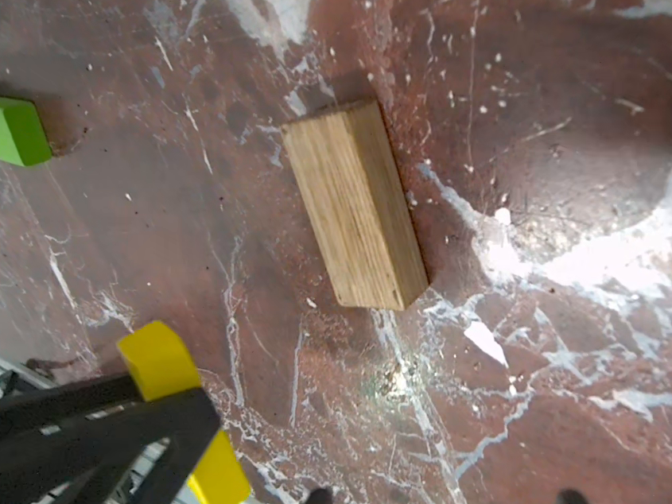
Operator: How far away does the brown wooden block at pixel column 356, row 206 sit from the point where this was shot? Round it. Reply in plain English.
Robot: The camera is separated from the brown wooden block at pixel column 356, row 206 by 16cm.
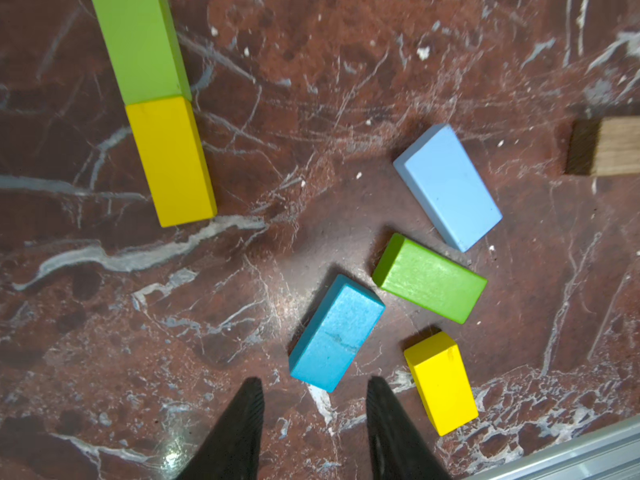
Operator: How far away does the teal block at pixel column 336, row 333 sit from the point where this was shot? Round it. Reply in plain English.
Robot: The camera is separated from the teal block at pixel column 336, row 333 by 15cm.
